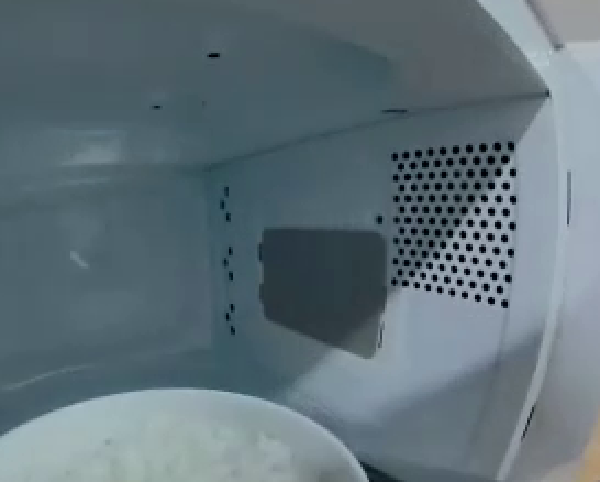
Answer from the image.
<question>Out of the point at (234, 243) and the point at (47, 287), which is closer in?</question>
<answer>The point at (47, 287)</answer>
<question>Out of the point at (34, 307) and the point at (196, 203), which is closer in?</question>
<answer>The point at (34, 307)</answer>
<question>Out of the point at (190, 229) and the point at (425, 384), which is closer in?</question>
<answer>The point at (425, 384)</answer>
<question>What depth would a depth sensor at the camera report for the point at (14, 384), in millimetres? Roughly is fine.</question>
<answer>186 mm</answer>
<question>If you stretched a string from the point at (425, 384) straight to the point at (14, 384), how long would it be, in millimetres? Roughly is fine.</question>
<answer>299 mm</answer>
